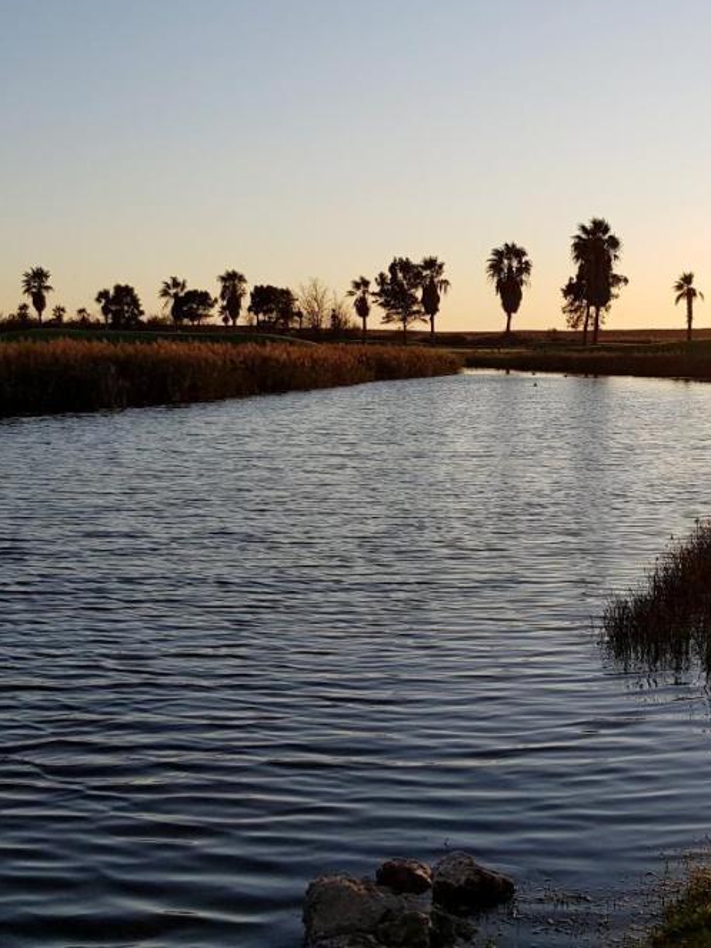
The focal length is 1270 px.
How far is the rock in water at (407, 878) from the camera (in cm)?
716.4
